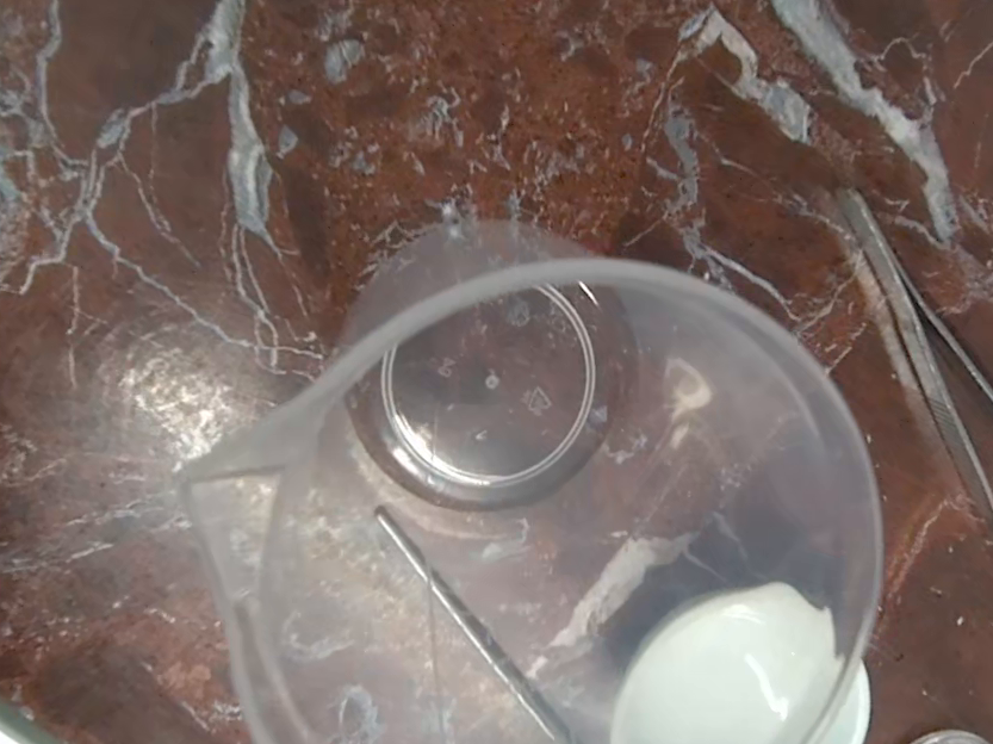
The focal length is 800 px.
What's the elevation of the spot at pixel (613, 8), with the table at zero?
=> 0.0 cm
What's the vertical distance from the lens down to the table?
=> 17.5 cm
